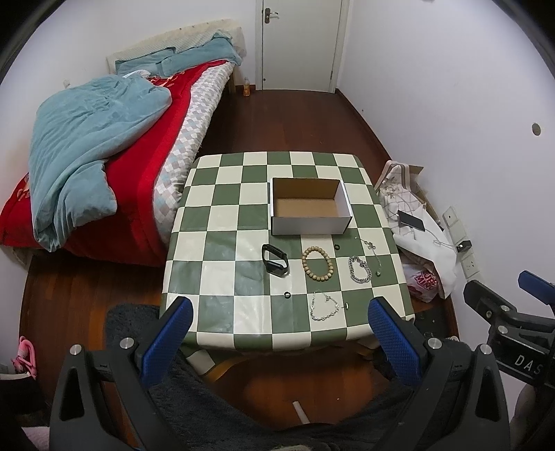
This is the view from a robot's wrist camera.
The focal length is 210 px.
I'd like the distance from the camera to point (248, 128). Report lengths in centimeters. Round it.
151 centimeters.
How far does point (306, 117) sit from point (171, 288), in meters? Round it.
1.76 meters.
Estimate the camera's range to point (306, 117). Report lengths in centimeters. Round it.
166 centimeters.
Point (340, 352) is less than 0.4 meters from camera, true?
No.
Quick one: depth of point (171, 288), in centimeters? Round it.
41 centimeters.
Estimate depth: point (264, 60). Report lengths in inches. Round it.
66 inches.
